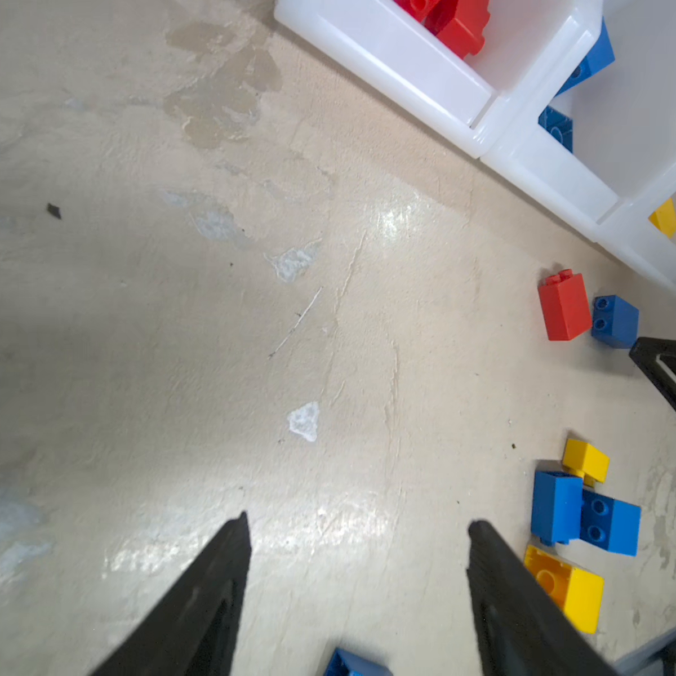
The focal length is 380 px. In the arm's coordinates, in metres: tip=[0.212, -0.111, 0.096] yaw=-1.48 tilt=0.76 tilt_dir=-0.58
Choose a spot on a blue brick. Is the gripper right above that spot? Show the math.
Blue brick: pixel (557, 489)
Spot straight below the gripper: (257, 469)
Gap right in the picture ≈ 0.196 m
Gap up in the picture ≈ -0.034 m
Picture right, in the arm's axes = (cos(yaw), sin(yaw)) = (cos(-1.48), sin(-1.48)) = (0.091, -0.996)
Picture up, in the arm's axes = (-sin(yaw), cos(yaw)) = (0.996, 0.091)
Move = gap right · picture right + gap up · picture up = 0.196 · (0.091, -0.996) + (-0.034) · (0.996, 0.091) = (-0.016, -0.198) m
New position = tip + move = (0.212, -0.111) + (-0.016, -0.198) = (0.196, -0.309) m
Distance to move = √((-0.016)² + (-0.198)²) = 0.199 m
Lined up (within 0.02 m)? 0.199 ≥ 0.02, so no
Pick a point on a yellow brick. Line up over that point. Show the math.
Yellow brick: pixel (583, 461)
Spot straight below the gripper: (257, 469)
Gap right in the picture ≈ 0.228 m
Gap up in the picture ≈ -0.021 m, after correcting for the viewing angle (in raw pixels, the point is above the landing spot)
Picture right, in the arm's axes = (cos(yaw), sin(yaw)) = (cos(-1.48), sin(-1.48)) = (0.091, -0.996)
Picture up, in the arm's axes = (-sin(yaw), cos(yaw)) = (0.996, 0.091)
Move = gap right · picture right + gap up · picture up = 0.228 · (0.091, -0.996) + (-0.021) · (0.996, 0.091) = (0.000, -0.229) m
New position = tip + move = (0.212, -0.111) + (0.000, -0.229) = (0.212, -0.340) m
Distance to move = √(0.000² + (-0.229)²) = 0.229 m
Lined up before moving (within 0.02 m)? 0.229 ≥ 0.02, so no
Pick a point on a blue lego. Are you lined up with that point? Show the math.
Blue lego: pixel (613, 329)
Spot straight below the gripper: (257, 469)
Gap right in the picture ≈ 0.271 m
Gap up in the picture ≈ 0.068 m
Picture right, in the arm's axes = (cos(yaw), sin(yaw)) = (cos(-1.48), sin(-1.48)) = (0.091, -0.996)
Picture up, in the arm's axes = (-sin(yaw), cos(yaw)) = (0.996, 0.091)
Move = gap right · picture right + gap up · picture up = 0.271 · (0.091, -0.996) + 0.068 · (0.996, 0.091) = (0.092, -0.264) m
New position = tip + move = (0.212, -0.111) + (0.092, -0.264) = (0.304, -0.375) m
Distance to move = √(0.092² + (-0.264)²) = 0.280 m
Lined up (within 0.02 m)? 0.280 ≥ 0.02, so no
